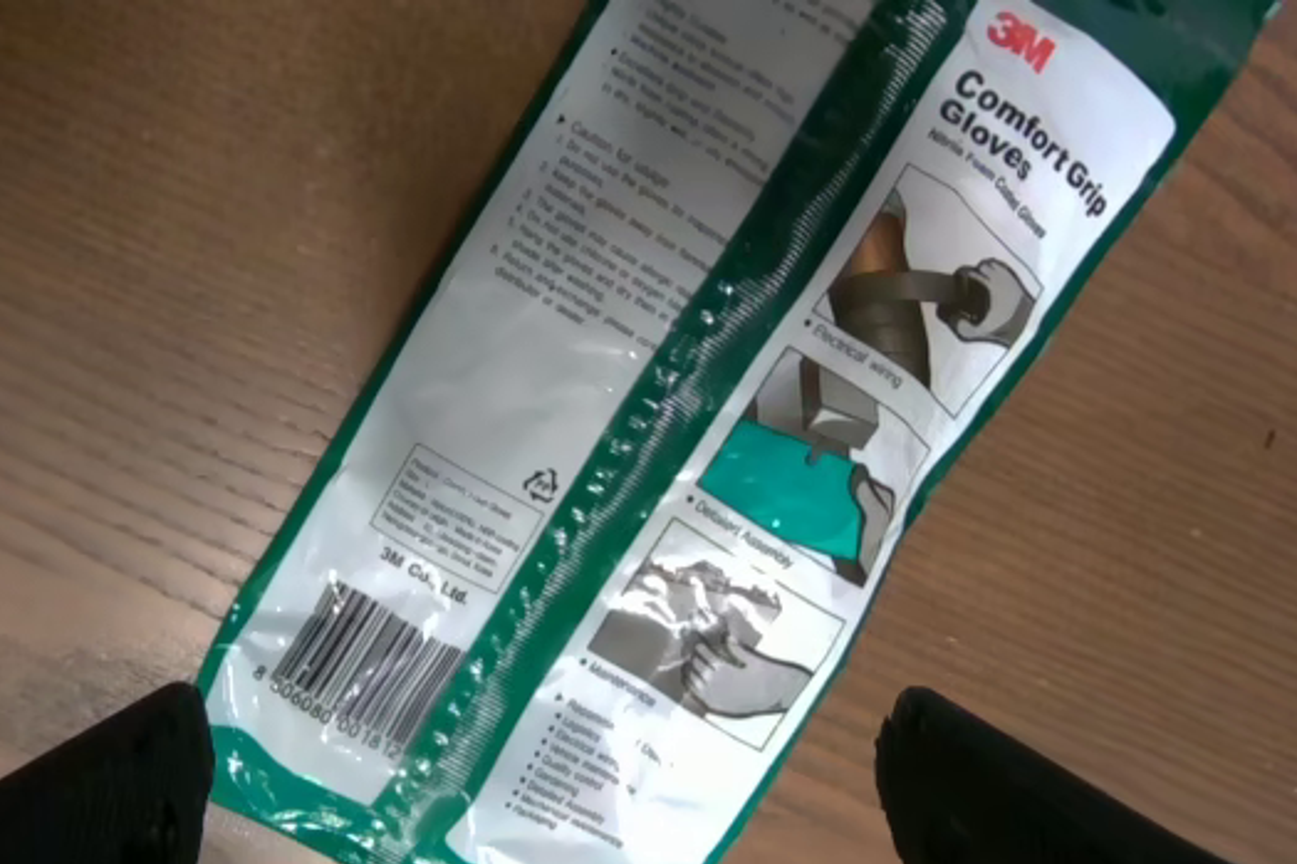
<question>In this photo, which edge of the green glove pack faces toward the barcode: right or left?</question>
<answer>left</answer>
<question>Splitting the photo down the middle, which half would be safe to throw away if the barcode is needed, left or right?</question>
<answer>right</answer>
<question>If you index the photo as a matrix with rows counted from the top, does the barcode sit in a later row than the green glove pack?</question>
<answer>yes</answer>
